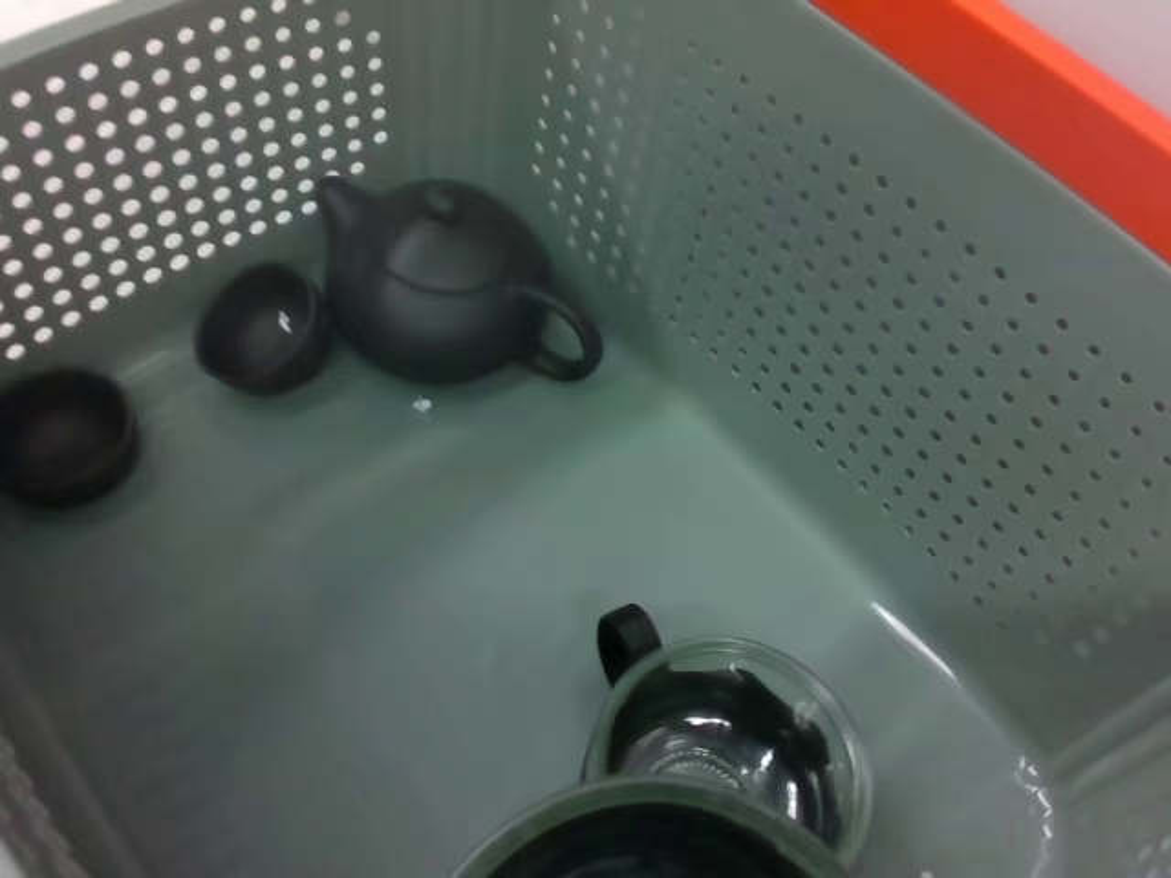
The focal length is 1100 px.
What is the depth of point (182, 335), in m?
0.42
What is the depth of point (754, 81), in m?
0.32
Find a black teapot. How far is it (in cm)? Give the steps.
Location: (441, 295)
Edge pixels: (459, 183), (459, 383)
Apparent span = 383 - 183 = 200 px
Real span ≈ 7.5 cm
Depth = focal length · real span / apparent span = 1100 · 7.5 / 200 = 41.2 cm
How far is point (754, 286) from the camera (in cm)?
36.8
